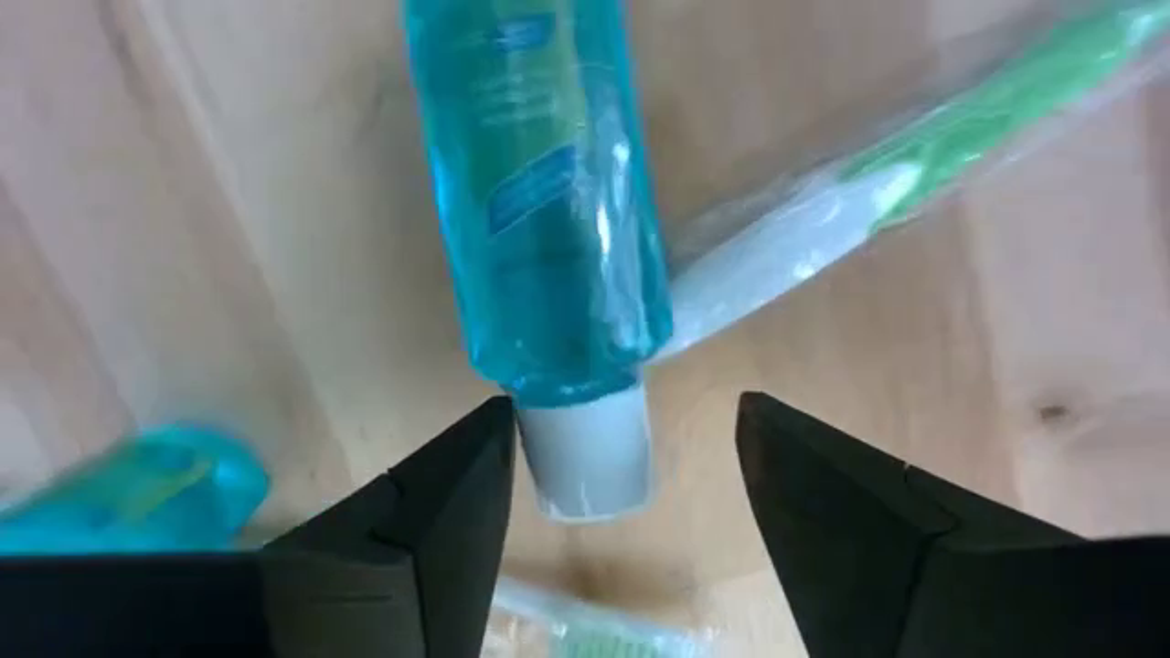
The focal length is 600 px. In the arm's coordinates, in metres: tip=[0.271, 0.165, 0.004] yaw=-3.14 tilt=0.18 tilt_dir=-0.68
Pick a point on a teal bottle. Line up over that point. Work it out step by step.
Teal bottle: at (540, 220)
Going straight down, the gripper lands at: (639, 426)
Error right in the picture ≈ -0.015 m
Error up in the picture ≈ 0.038 m
Picture right, in the arm's axes = (cos(yaw), sin(yaw)) = (cos(-3.14), sin(-3.14)) = (-1.000, -0.002)
Picture up, in the arm's axes = (-sin(yaw), cos(yaw)) = (0.002, -1.000)
Move = error right * picture right + error up * picture up = -0.015 * (-1.000, -0.002) + 0.038 * (0.002, -1.000) = (0.015, -0.038) m
Target = tip + move = (0.271, 0.165) + (0.015, -0.038) = (0.286, 0.127) m
Length of the move = sqrt(0.015^2 + (-0.038)^2) = 0.041 m
Lined up before the move (within 0.02 m)? 0.041 >= 0.02, so no
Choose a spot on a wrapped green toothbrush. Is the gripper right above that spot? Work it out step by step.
Wrapped green toothbrush: at (860, 203)
Going straight down, the gripper lands at: (639, 426)
Error right in the picture ≈ 0.037 m
Error up in the picture ≈ 0.040 m
Picture right, in the arm's axes = (cos(yaw), sin(yaw)) = (cos(-3.14), sin(-3.14)) = (-1.000, -0.002)
Picture up, in the arm's axes = (-sin(yaw), cos(yaw)) = (0.002, -1.000)
Move = error right * picture right + error up * picture up = 0.037 * (-1.000, -0.002) + 0.040 * (0.002, -1.000) = (-0.037, -0.040) m
Target = tip + move = (0.271, 0.165) + (-0.037, -0.040) = (0.234, 0.125) m
Length of the move = sqrt((-0.037)^2 + (-0.040)^2) = 0.054 m
Lined up (within 0.02 m)? 0.054 >= 0.02, so no
